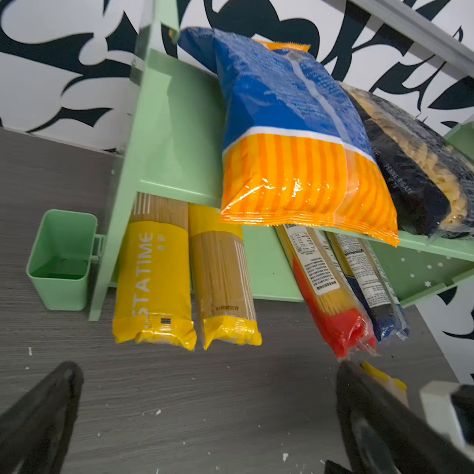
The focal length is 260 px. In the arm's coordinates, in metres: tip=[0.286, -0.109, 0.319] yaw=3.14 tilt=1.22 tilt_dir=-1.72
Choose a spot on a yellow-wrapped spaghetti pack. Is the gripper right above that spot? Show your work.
Yellow-wrapped spaghetti pack: pixel (154, 308)
Going straight down, the gripper lands at: (104, 449)
Error right in the image ~ 0.008 m
Error up in the image ~ 0.092 m
Image right, in the arm's axes = (cos(yaw), sin(yaw)) = (cos(3.14), sin(3.14)) = (-1.000, 0.002)
Image up, in the arm's axes = (-sin(yaw), cos(yaw)) = (-0.002, -1.000)
Move = error right * image right + error up * image up = 0.008 * (-1.000, 0.002) + 0.092 * (-0.002, -1.000) = (-0.008, -0.092) m
Goal = tip + move = (0.286, -0.109) + (-0.008, -0.092) = (0.278, -0.201) m
Length of the move = sqrt((-0.008)**2 + (-0.092)**2) = 0.092 m
Lined up (within 0.02 m)? 0.092 >= 0.02, so no
